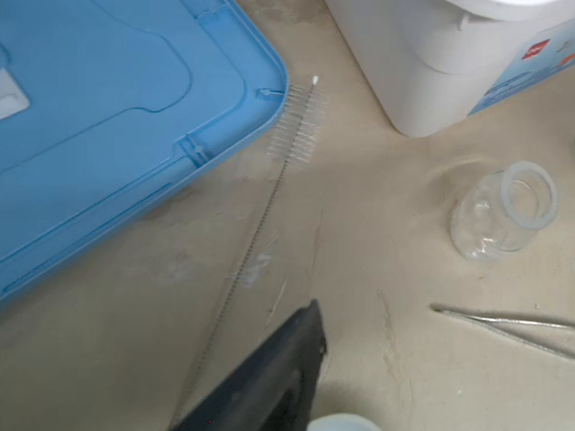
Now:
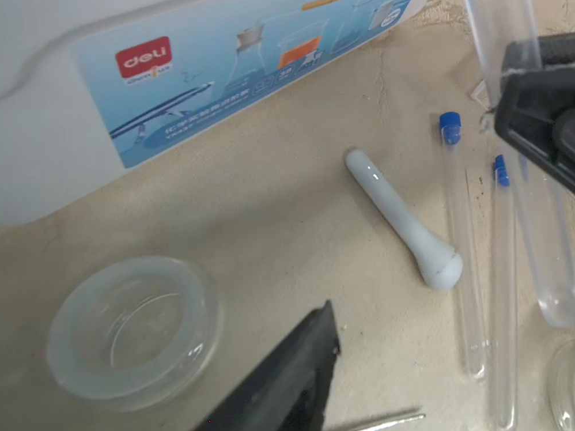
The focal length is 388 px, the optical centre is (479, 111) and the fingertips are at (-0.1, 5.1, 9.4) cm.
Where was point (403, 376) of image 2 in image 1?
out of view
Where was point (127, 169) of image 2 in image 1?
[466, 117]
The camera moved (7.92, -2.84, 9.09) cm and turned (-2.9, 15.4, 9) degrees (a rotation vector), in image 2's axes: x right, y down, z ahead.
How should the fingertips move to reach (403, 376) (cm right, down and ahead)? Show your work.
Match in image 1: out of view, so can't triangulate
Estimated depth ≈ 20.8 cm
Right of the camera ≈ -4.1 cm
Down from the camera ≈ 13.3 cm
Offset = (right, down, depth) - fingertips = (-4.1, 13.3, 20.8) - (-0.1, 5.1, 9.4) = (-4.0, 8.2, 11.4) cm
If I closed now, would that point be between the fingertips? no
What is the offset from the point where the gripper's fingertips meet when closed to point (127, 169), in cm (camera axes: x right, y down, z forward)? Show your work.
Match in image 1: (466, 117)
Lens distortion: small
With the camera's turn undone = (466, 117) rotated by (2.9, -15.4, -9) degrees = (358, 108)
Shift in x = 358 - 127 = 231 px
Pixels from centre = 358 - 479 = -121 px
Depth = (focal length · move right - pixels from centre · move ahead) / shift = (388 · 7.92 - (-121) · 9.09) / 231 = (3072.96 - (-1099.89)) / 231 = 4172.85 / 231 = 18.1 cm
Right of the camera ≈ -16.5 cm
Down from the camera ≈ 2.5 cm
Offset = (right, down, depth) - fingertips = (-16.5, 2.5, 18.1) - (-0.1, 5.1, 9.4) = (-16.4, -2.6, 8.7) cm
If I closed now, would that point be between the fingertips? no
